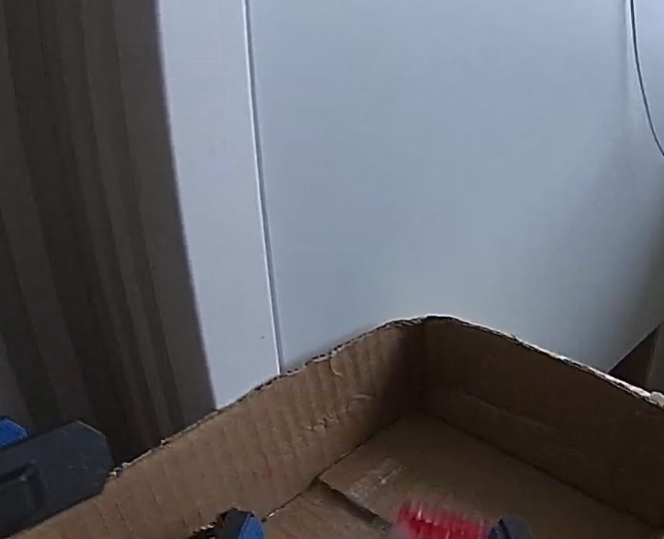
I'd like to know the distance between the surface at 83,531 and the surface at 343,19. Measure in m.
0.230 meters
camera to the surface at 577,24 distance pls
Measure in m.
0.371 meters
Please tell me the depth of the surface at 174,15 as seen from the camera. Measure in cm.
19.3 centimeters
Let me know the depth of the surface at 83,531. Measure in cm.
20.5 centimeters
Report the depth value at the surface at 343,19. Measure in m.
0.249 meters
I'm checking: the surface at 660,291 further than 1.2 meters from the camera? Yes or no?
no
